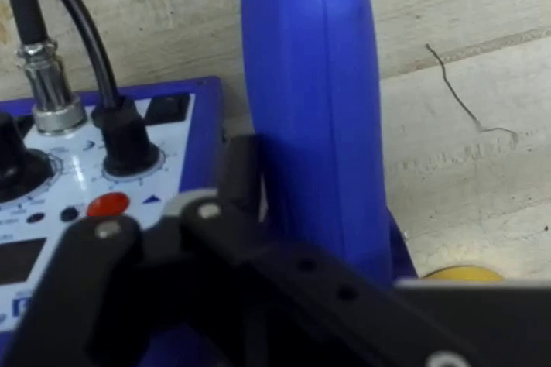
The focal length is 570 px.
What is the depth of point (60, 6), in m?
0.226
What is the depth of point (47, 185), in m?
0.177
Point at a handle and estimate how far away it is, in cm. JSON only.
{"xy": [311, 53], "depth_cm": 14.1}
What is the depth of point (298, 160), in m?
0.149
